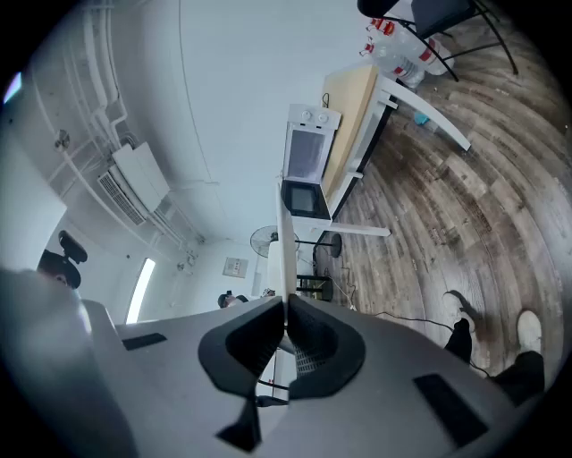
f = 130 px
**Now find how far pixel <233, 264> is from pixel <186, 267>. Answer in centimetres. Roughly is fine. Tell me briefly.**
Measured point to point, pixel <186, 267> and pixel <233, 264> are 107 centimetres apart.

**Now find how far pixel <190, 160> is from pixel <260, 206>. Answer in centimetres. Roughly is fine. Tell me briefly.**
Measured point to point, pixel <260, 206> and pixel <190, 160> are 126 centimetres apart.

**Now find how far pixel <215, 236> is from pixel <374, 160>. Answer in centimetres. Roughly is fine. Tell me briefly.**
Measured point to point, pixel <374, 160> and pixel <215, 236> are 341 centimetres apart.

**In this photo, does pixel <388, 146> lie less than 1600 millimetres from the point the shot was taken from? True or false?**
True

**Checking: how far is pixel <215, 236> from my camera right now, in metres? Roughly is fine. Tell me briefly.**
Seen from the camera, pixel <215, 236> lies at a depth of 3.12 metres.

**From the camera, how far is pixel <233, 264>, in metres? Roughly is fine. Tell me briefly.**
Pixel <233, 264> lies at roughly 2.83 metres from the camera.

